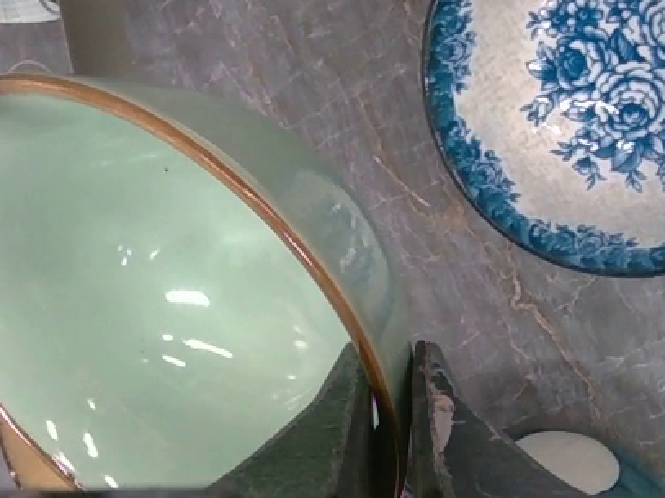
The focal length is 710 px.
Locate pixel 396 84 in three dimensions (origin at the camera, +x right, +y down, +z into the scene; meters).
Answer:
(0.027, -0.069, 0.297)

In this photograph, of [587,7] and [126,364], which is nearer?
[126,364]

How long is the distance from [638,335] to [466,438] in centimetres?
20.6

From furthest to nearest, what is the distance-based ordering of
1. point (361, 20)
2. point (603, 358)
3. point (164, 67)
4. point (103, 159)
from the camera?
point (164, 67), point (361, 20), point (603, 358), point (103, 159)

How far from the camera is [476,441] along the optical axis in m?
0.087

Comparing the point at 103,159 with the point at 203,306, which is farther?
the point at 203,306

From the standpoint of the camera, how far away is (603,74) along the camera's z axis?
0.235 metres

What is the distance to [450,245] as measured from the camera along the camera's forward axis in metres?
0.306

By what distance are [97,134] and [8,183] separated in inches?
1.00

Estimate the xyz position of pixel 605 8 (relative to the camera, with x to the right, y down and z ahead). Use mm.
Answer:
(90, -79, 226)

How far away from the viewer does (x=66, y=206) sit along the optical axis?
0.169 m

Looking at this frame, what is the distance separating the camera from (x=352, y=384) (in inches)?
4.32

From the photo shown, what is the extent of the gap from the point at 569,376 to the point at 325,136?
152 millimetres

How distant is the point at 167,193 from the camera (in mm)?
166

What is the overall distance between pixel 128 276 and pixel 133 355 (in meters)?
0.021

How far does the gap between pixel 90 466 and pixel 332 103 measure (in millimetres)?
193

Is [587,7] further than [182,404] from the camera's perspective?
Yes

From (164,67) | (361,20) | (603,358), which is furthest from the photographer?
(164,67)

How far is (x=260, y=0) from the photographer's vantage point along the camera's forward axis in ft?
1.075

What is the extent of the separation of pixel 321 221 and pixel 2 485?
67.9cm

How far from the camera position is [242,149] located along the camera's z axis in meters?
0.121

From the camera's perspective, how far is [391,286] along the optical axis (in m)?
0.136

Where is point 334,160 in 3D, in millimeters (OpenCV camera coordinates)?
(1, -41, 330)
